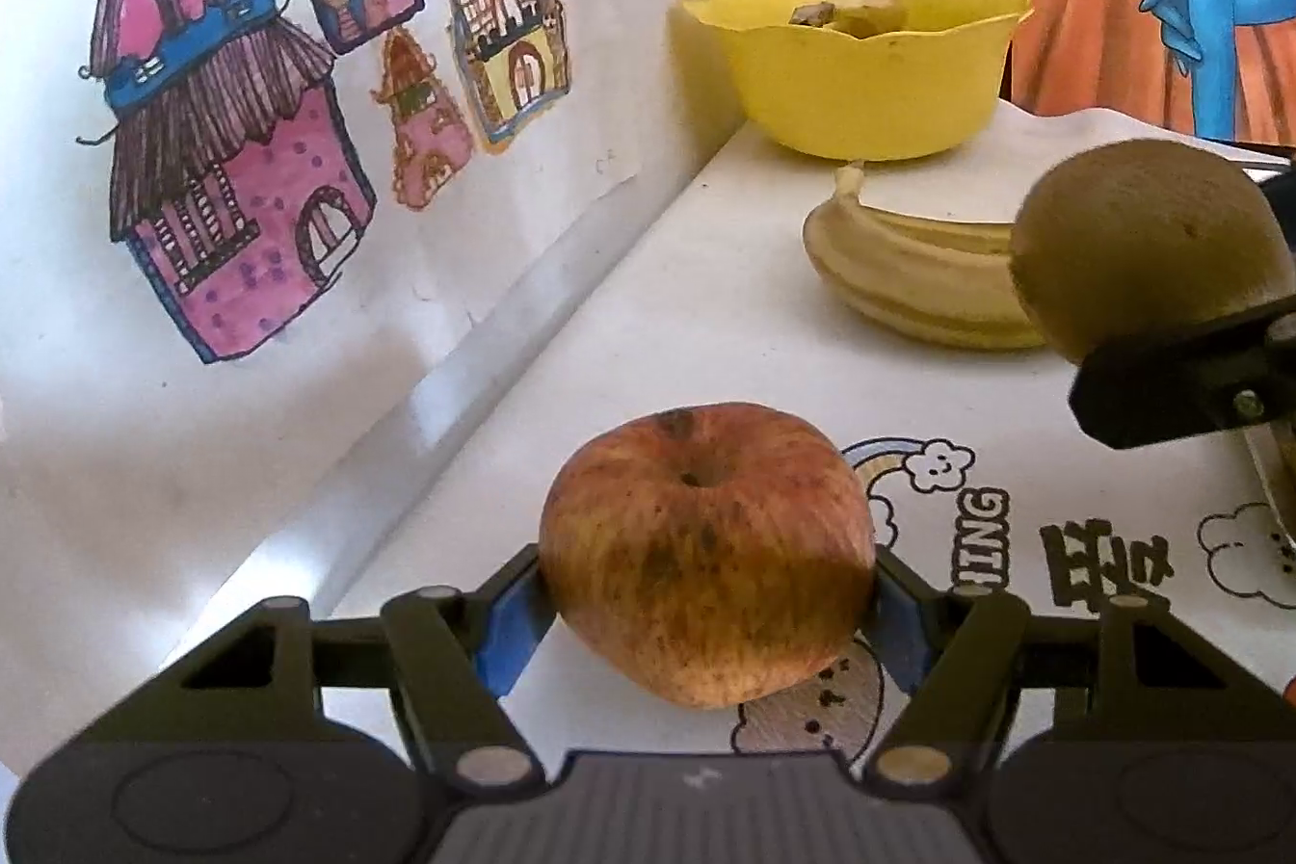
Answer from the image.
**A curtain is raised over the photo from its bottom edge. Which of the kiwi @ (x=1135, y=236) or the apple gets covered first?**
the apple

**Gust hitting the kiwi on its centre-facing side: would it move left or right in the photo?**
right

**Which way should the wrist shift in the image, right or left, to go from hovering above the apple to hovering above the kiwi?**
right

**Which of the kiwi or the apple leaves more empty space between itself and the bottom of the image?**
the kiwi

